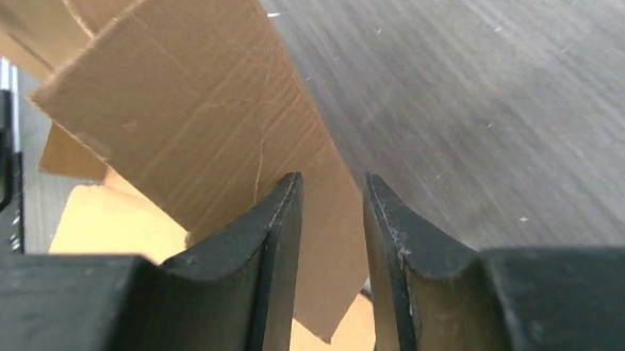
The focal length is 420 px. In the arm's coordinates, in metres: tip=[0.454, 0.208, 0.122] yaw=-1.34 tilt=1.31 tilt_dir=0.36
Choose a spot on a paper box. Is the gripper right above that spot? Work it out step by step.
Paper box: at (174, 97)
Where the gripper would land: (415, 226)
Offset right in the image ~ -0.011 m
Offset up in the image ~ 0.007 m
Image right, in the arm's axes = (cos(yaw), sin(yaw)) = (cos(-1.34), sin(-1.34)) = (0.229, -0.973)
Image up, in the arm's axes = (-sin(yaw), cos(yaw)) = (0.973, 0.229)
Move = offset right * image right + offset up * image up = -0.011 * (0.229, -0.973) + 0.007 * (0.973, 0.229) = (0.004, 0.012) m
New position = tip + move = (0.454, 0.208) + (0.004, 0.012) = (0.458, 0.220) m
Length of the move = sqrt(0.004**2 + 0.012**2) = 0.013 m
Lined up (within 0.02 m)? 0.013 < 0.02, so yes
